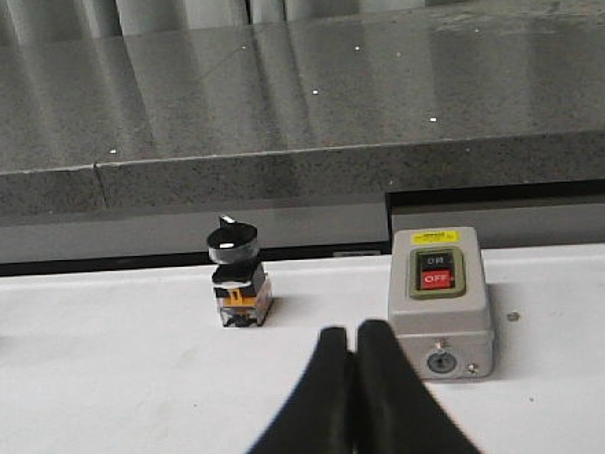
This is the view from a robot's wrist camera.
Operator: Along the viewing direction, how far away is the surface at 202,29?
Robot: 110.1 centimetres.
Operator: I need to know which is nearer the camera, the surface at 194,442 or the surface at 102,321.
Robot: The surface at 194,442.
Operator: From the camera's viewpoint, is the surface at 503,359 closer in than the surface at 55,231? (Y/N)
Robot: Y.
